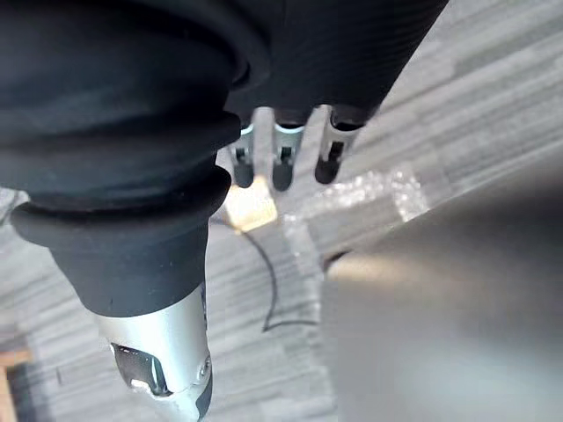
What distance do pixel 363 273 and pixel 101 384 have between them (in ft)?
2.861

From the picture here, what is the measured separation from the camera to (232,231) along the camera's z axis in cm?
65.5

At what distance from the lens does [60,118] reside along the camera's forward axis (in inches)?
1.49

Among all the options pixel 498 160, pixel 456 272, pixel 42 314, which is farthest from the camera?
pixel 42 314

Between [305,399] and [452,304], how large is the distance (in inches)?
24.49

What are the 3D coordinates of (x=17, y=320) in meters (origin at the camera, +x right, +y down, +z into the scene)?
(-0.793, 0.305, 0.807)

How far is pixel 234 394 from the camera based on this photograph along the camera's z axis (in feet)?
2.038

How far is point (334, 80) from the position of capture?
0.066 metres

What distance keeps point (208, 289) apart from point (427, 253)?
2.062ft

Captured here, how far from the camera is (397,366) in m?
0.087

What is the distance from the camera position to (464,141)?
52.7 centimetres

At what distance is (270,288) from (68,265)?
58.3 centimetres

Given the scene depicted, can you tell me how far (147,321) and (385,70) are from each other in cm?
8.5

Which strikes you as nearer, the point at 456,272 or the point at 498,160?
the point at 456,272

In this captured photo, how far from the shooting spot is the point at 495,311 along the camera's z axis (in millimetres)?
66

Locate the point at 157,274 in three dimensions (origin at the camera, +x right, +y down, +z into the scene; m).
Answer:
(-0.027, 0.012, 0.060)

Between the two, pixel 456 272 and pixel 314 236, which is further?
pixel 314 236

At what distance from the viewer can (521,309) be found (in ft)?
0.201

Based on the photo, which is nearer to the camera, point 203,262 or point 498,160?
point 203,262

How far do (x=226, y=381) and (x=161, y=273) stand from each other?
68.4cm

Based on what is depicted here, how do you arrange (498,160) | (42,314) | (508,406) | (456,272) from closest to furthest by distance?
(508,406) < (456,272) < (498,160) < (42,314)

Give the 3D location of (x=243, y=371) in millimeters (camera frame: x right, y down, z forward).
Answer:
(-73, 350, 621)

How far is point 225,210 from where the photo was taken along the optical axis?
668 mm
